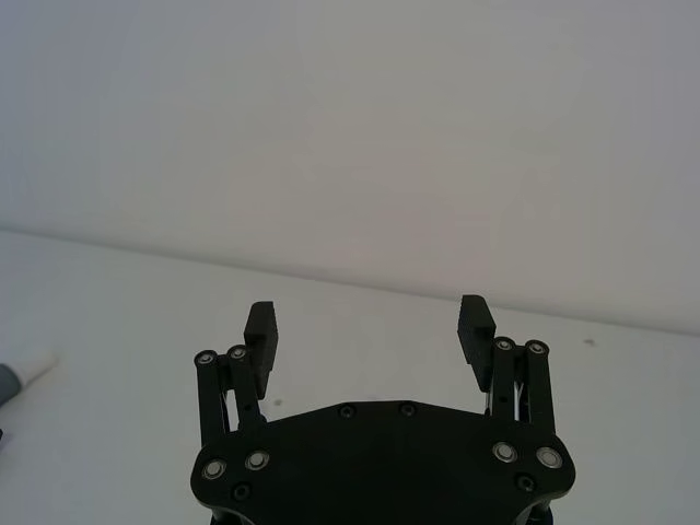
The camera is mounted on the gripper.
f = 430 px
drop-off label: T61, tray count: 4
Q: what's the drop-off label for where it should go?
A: the drop-off label is T61.
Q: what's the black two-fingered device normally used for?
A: gripping and picking things up
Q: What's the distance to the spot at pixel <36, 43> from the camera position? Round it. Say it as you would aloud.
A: Forty-seven centimetres
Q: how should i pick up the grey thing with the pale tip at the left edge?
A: hold it gently by the grey part and avoid pressing on the pale tip.
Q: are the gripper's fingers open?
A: yes, the two fingers are spread apart with a gap between them.
